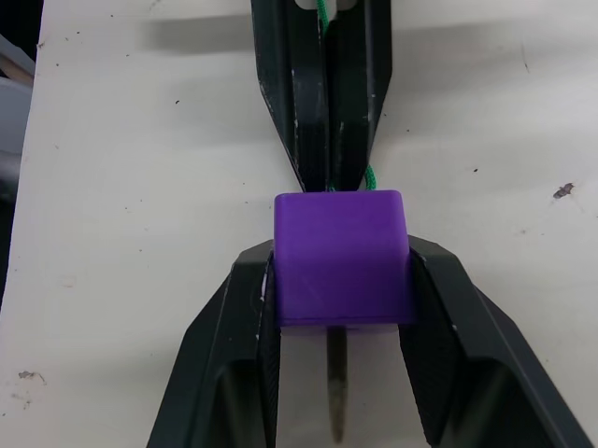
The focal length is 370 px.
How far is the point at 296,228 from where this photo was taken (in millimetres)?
81

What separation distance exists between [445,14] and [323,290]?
0.366 ft

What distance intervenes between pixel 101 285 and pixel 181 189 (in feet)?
0.114

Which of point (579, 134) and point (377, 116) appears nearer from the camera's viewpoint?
point (377, 116)

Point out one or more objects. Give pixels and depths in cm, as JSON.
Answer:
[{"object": "purple block", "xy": [341, 258], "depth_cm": 7.8}]

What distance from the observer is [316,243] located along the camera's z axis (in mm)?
80

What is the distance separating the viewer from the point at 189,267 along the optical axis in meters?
0.102

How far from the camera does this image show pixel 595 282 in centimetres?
9.6

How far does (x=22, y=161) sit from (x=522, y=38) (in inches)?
6.73

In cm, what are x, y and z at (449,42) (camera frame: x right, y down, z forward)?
(5.1, -6.1, 12.3)

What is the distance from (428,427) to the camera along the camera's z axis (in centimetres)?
6.9

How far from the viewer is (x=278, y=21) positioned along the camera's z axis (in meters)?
0.085

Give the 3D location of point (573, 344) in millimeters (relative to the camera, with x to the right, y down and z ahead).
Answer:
(69, 31, 91)

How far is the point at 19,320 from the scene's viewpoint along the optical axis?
0.099 meters

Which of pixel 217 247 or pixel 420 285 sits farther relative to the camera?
pixel 217 247

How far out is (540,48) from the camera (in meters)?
0.122

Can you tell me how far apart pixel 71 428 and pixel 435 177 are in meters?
0.117
